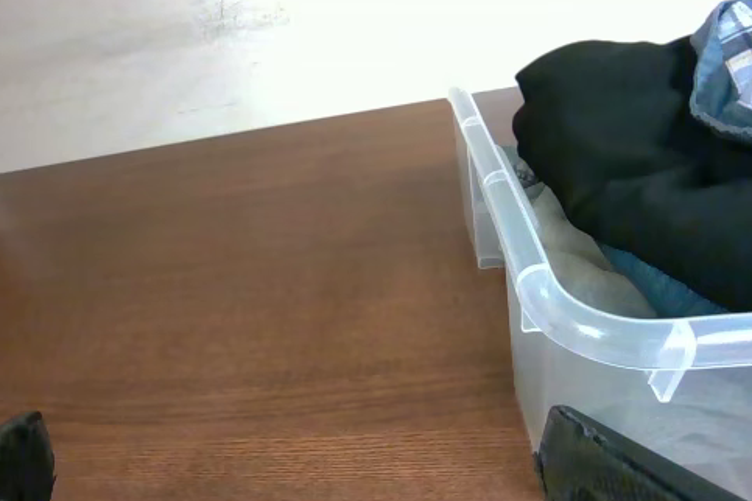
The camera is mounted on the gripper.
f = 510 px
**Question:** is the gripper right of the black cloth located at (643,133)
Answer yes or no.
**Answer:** No.

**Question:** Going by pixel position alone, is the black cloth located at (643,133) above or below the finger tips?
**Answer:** Above.

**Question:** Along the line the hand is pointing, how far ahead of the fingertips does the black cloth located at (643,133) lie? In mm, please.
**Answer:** 178

